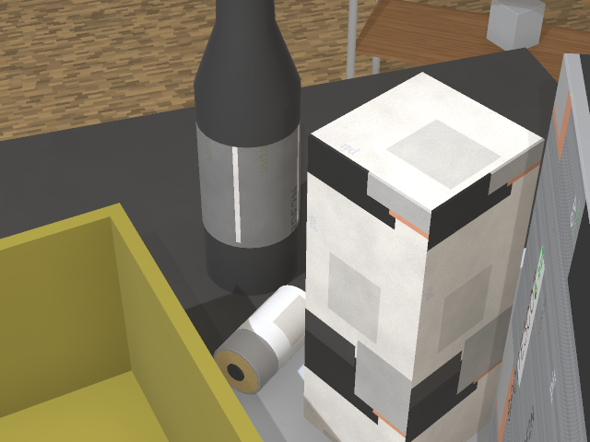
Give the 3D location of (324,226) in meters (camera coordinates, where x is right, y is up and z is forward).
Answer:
(0.013, -0.002, 0.501)

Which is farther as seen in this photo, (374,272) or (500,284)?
(500,284)

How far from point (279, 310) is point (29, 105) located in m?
1.857

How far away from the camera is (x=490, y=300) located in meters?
0.522

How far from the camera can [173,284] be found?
686mm

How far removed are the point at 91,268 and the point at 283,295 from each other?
0.119 m

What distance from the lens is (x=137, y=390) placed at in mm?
617

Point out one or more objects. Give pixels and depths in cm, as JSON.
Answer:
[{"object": "battery", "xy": [264, 341], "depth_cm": 60.6}]

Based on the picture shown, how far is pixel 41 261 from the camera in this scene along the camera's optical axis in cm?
54.9

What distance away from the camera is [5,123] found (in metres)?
2.313

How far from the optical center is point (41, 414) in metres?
0.604

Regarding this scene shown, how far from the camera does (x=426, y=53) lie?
7.075ft

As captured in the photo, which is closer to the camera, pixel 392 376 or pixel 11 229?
pixel 392 376

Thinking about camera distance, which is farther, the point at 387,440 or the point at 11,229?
the point at 11,229

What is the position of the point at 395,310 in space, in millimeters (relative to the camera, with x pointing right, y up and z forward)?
(45, -40, 488)

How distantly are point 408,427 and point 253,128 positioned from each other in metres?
0.182

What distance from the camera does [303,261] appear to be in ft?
2.306

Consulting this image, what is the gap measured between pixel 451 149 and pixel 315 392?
17.5 cm
